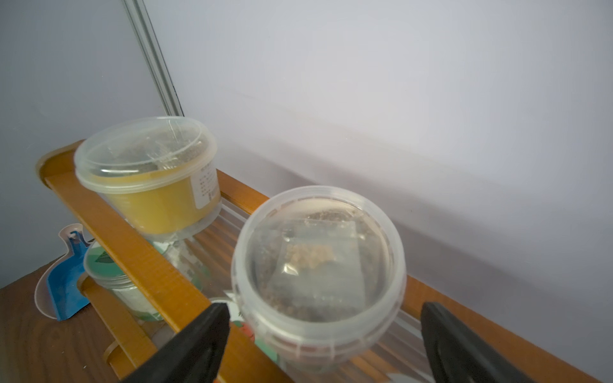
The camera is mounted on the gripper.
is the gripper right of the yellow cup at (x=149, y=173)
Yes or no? Yes.
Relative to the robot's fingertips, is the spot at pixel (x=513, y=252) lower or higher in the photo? Higher.
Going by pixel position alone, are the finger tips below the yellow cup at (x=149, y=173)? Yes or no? Yes.
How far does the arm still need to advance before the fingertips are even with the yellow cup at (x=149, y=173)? 57 millimetres.
